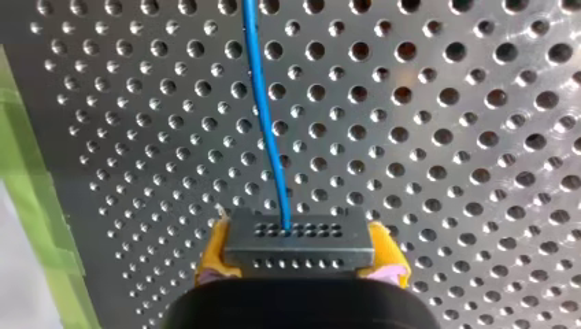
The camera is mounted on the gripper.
### Next: point x=522, y=184 or the grey connector seen at x=298, y=243, which is closer to the camera?
The grey connector seen at x=298, y=243.

### From the camera's point of view, is point x=215, y=80 more than 280 millimeters away? True or false?
False.

### Where along the depth axis is point x=377, y=214, counting from the camera?
Around 235 millimeters.

